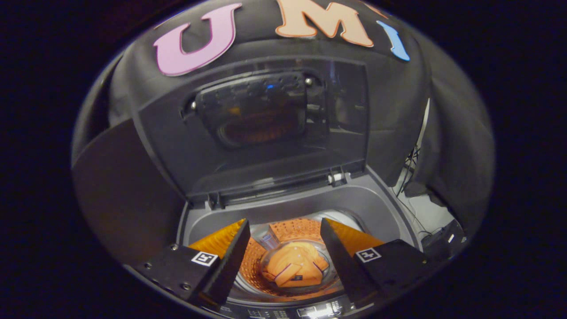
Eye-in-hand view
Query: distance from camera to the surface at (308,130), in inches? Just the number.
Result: 8.4
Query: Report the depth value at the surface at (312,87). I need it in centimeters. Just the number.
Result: 16.7
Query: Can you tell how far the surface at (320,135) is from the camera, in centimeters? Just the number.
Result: 22.2
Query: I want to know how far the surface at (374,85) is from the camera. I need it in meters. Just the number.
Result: 0.352
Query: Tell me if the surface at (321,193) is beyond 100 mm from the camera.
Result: Yes.
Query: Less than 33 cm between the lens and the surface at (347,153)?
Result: Yes.
